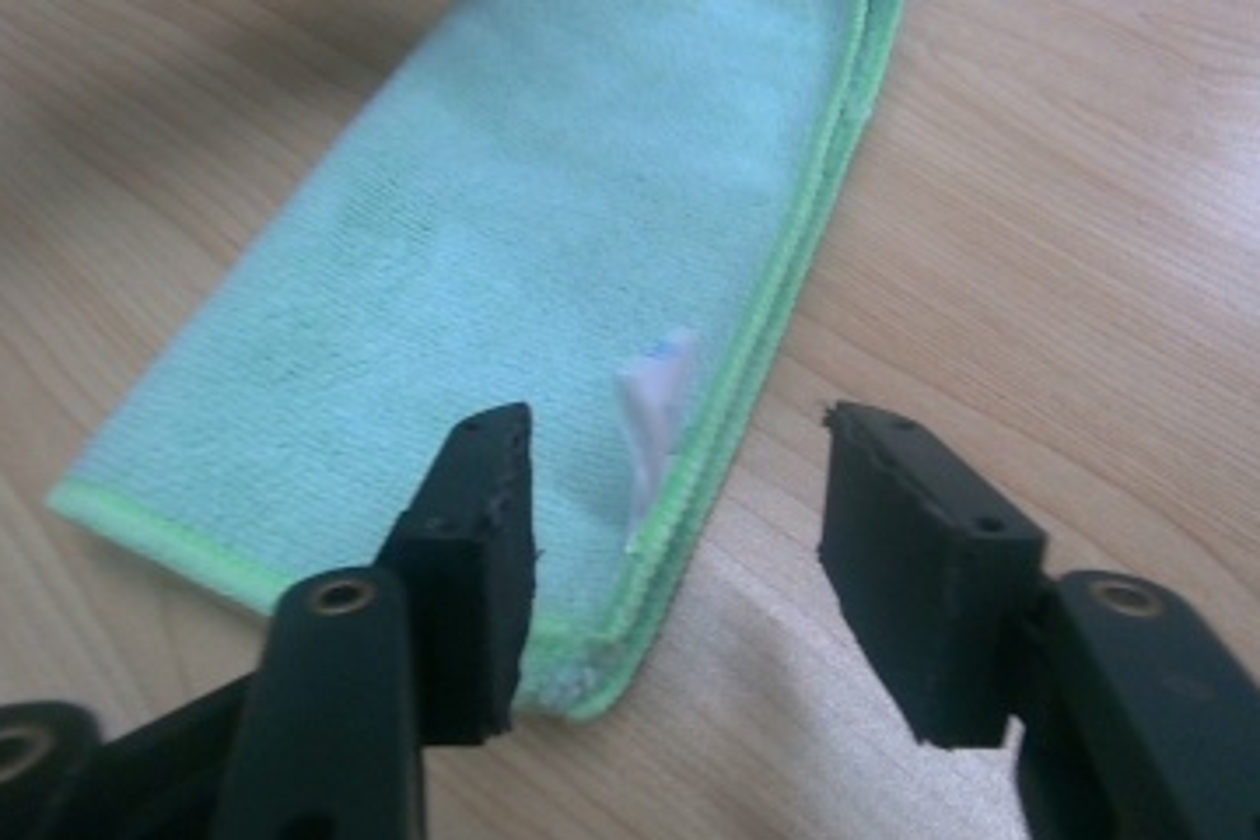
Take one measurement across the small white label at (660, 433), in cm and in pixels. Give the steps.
True size ≈ 1.2 cm
Edge pixels: (626, 430), (681, 436)
Apparent size = √((681 - 626)² + (436 - 430)²) = 55 px
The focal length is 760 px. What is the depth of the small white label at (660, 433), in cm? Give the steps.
Depth = focal length × true size / apparent size = 760 × 1.2 / 55 = 16.6 cm
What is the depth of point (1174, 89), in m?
0.202
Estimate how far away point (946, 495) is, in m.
0.077
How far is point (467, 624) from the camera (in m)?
0.074
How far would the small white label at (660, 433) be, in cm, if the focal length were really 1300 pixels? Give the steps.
Depth = focal length × true size / apparent size = 1300 × 1.2 / 55 = 28.4 cm
